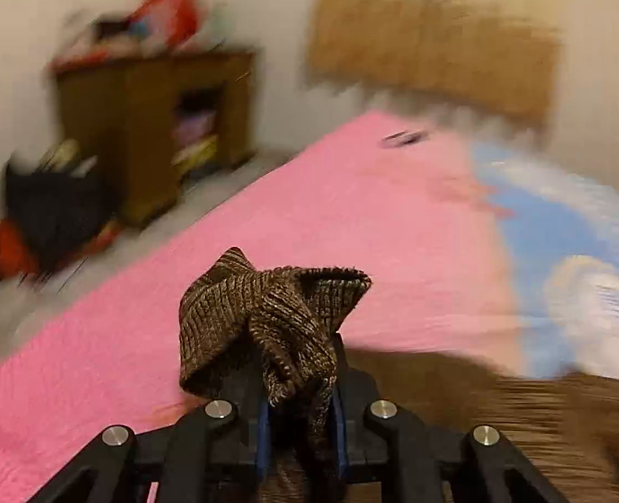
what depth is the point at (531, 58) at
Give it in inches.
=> Somewhere near 54.5 inches.
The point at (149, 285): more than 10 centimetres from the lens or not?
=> yes
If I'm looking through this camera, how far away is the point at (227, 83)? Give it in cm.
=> Looks like 175.5 centimetres.
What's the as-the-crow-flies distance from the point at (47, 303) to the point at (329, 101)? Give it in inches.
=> Just about 74.9 inches.
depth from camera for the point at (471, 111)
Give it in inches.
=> 68.8 inches, roughly.
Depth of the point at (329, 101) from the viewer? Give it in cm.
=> Close to 202.2 centimetres.
